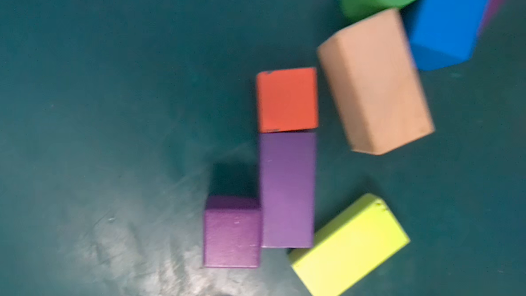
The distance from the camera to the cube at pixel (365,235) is 16.5 cm.
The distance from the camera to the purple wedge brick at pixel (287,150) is 16.1 cm.
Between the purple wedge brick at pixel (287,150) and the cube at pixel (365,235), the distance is 6.2 cm.
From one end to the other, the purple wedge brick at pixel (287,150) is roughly 5.9 cm.
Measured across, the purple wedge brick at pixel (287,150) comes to 3.0 cm.
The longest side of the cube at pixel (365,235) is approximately 6.1 cm.
